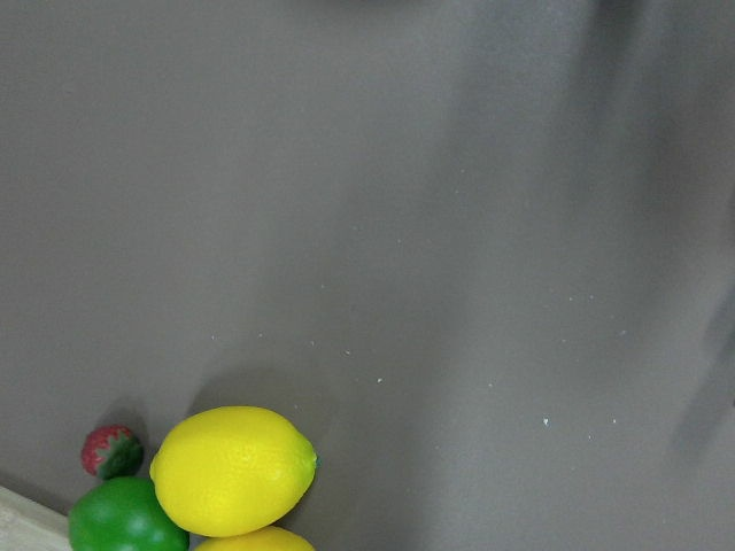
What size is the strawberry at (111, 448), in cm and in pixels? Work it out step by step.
Real size ≈ 3.0 cm
Edge pixels: (107, 425), (116, 475)
Size in the image = √((116 - 107)² + (475 - 425)²) = 51 px
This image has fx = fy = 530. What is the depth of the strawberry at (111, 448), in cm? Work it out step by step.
Depth = focal length · real size / size in the image = 530 · 3.0 / 51 = 31.2 cm
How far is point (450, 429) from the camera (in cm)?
31.1
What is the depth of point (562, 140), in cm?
29.9
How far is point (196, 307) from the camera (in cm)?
33.3
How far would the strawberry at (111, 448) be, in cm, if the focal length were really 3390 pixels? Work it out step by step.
Depth = focal length · real size / size in the image = 3390 · 3.0 / 51 = 199.4 cm
